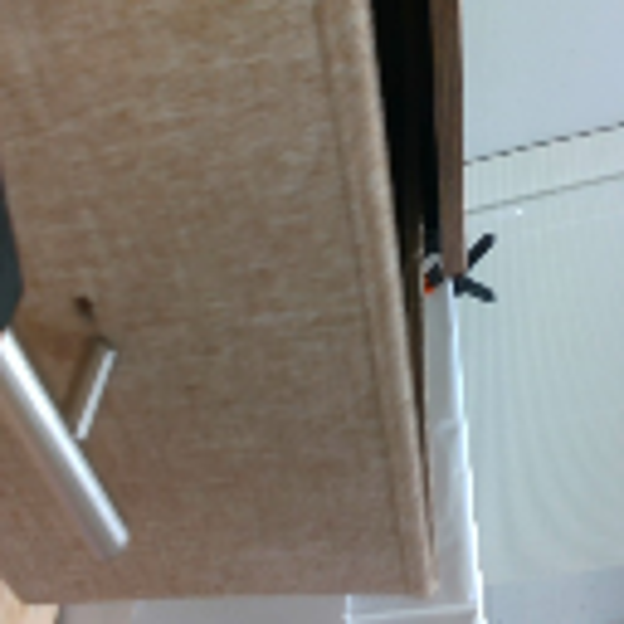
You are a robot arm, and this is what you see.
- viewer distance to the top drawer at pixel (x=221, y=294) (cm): 17.6
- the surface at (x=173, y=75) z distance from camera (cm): 14.0
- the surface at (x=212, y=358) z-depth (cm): 19.1
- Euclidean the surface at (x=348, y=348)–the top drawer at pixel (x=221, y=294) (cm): 4.0
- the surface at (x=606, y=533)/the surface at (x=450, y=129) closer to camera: surface at (x=450, y=129)
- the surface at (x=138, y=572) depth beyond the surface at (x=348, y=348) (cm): 9.1
